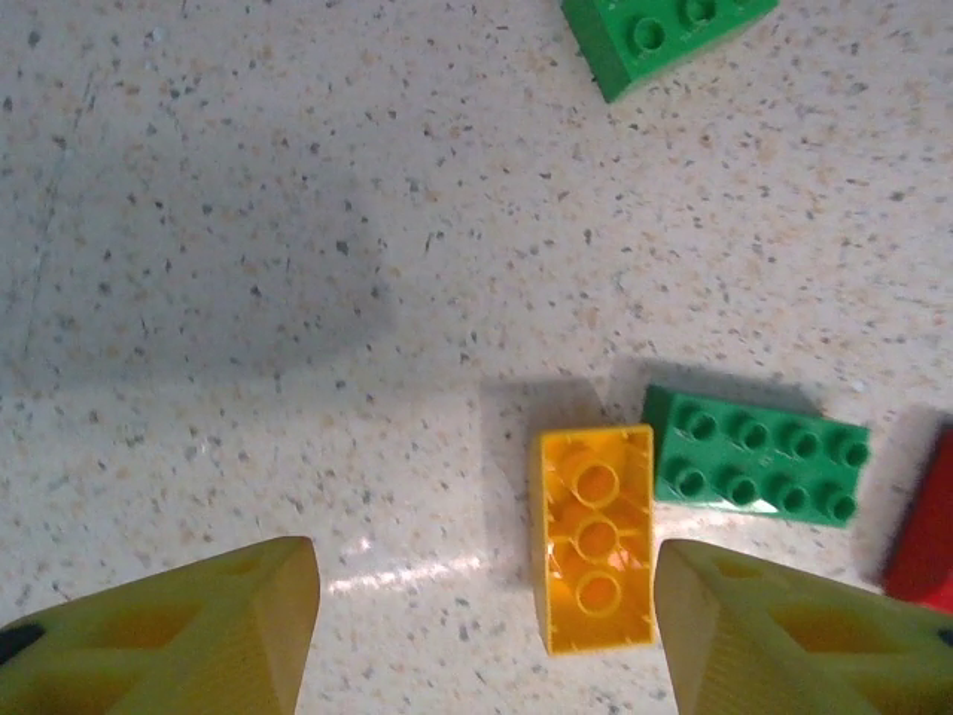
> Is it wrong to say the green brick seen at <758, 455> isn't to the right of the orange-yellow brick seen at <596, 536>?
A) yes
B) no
A) yes
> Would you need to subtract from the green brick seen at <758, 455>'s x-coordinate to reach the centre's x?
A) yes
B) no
A) yes
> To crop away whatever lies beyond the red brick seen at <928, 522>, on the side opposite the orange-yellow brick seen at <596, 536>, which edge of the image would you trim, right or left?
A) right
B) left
A) right
